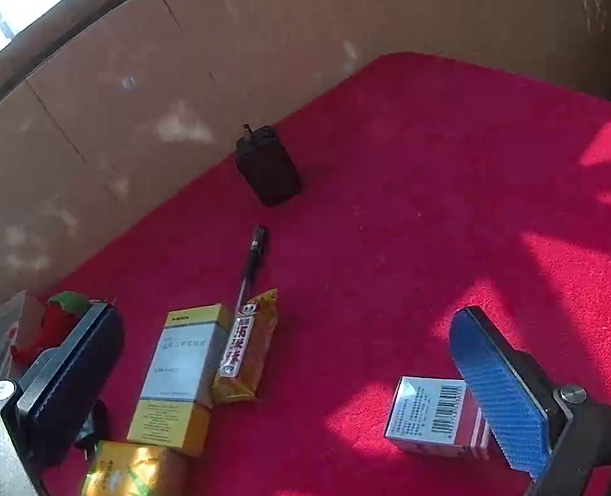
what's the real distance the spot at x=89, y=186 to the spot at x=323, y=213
About 32.2 cm.
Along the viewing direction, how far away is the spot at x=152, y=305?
About 36.5 cm.
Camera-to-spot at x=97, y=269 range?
About 46.8 cm.
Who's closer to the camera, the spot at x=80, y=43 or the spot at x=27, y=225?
The spot at x=80, y=43.
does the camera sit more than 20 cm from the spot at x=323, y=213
Yep.
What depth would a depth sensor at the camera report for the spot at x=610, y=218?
About 20.2 cm.
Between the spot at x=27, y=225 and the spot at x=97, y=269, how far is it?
About 12.2 cm.
